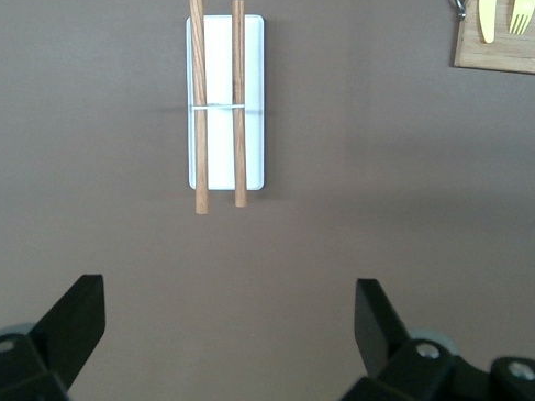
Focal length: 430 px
<question>Tell me which way, left or right, the TCP should go for the white tray at (218, 24).</question>
<answer>Left</answer>
<question>How far away from the viewer does the white tray at (218, 24) sit?</question>
<answer>555 millimeters</answer>
